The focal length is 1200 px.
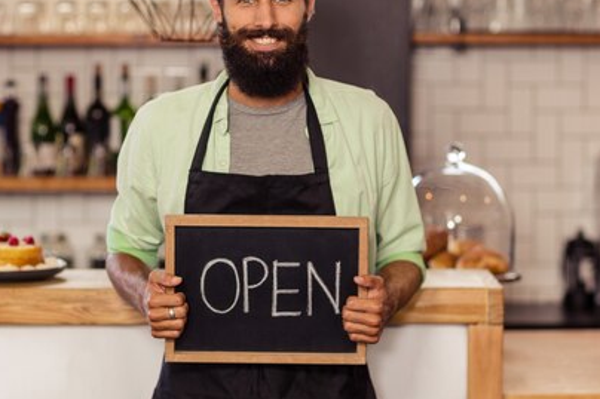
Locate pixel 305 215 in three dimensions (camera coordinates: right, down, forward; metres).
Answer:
(0.01, 0.03, 2.34)

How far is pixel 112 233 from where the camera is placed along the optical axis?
101 inches

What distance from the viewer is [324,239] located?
2298 mm

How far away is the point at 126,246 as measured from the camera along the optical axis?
255 centimetres

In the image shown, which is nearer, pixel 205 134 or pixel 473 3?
pixel 205 134

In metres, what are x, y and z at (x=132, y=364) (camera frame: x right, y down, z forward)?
(-0.38, 0.38, 2.74)

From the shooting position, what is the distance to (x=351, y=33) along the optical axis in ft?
12.8

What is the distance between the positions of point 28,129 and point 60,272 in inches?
105

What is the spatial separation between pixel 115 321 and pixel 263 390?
0.49 meters

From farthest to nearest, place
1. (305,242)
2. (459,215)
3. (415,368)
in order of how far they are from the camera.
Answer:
(459,215) → (415,368) → (305,242)

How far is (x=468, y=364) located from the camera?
2736mm

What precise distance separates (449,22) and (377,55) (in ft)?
4.25

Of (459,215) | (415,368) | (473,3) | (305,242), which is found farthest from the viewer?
(473,3)

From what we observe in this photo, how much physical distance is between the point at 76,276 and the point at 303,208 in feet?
2.43

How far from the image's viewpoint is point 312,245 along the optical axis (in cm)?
230

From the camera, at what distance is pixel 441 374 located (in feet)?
9.01

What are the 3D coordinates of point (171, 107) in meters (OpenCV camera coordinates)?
(-0.27, -0.19, 2.53)

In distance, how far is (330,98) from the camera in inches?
99.3

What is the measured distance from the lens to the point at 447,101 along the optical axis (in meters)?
5.41

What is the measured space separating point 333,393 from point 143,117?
27.6 inches

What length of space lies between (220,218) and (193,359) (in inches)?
10.9

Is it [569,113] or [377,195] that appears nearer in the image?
[377,195]

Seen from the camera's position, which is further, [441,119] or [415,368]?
[441,119]
